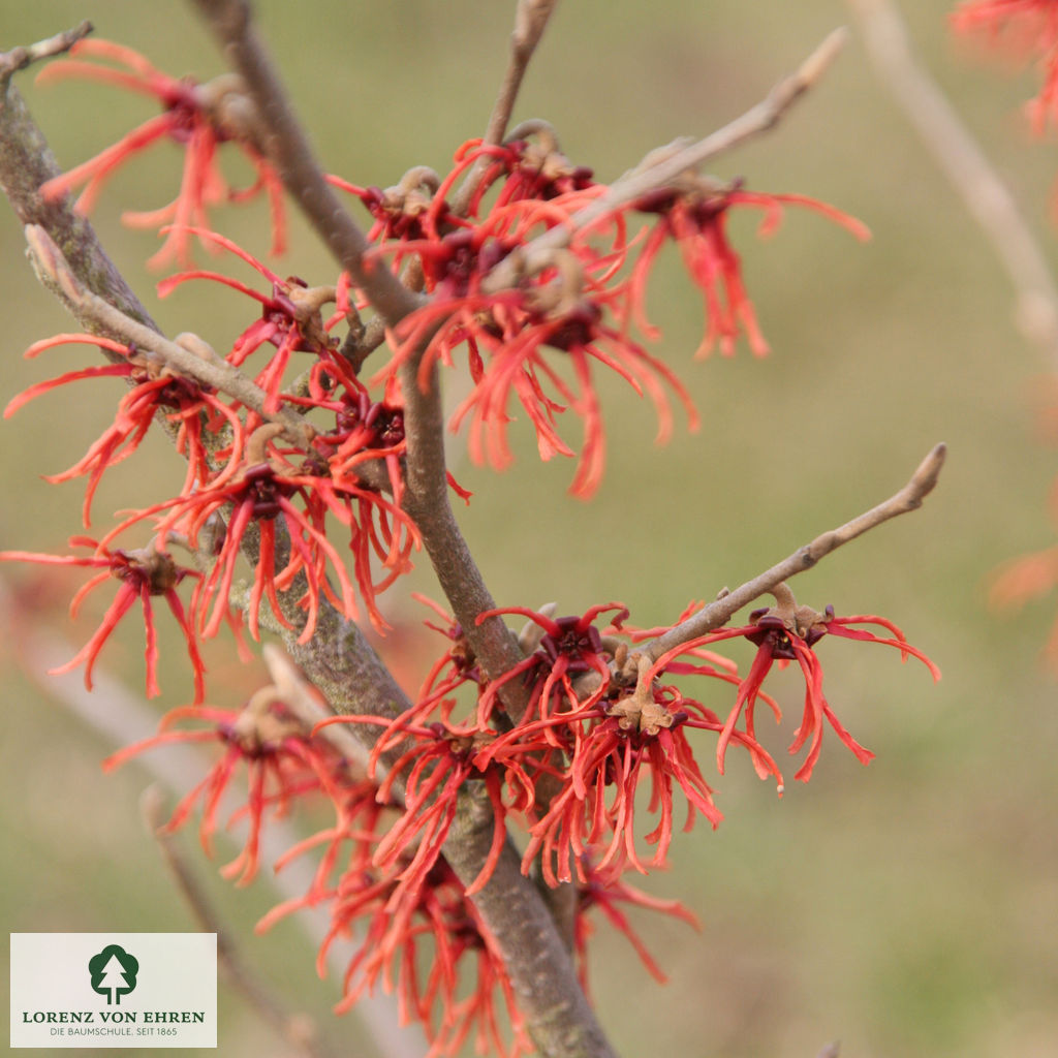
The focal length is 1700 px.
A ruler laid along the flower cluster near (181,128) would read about 46 millimetres.
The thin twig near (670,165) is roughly 4 millimetres across.
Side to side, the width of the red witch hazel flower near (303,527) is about 39 millimetres.
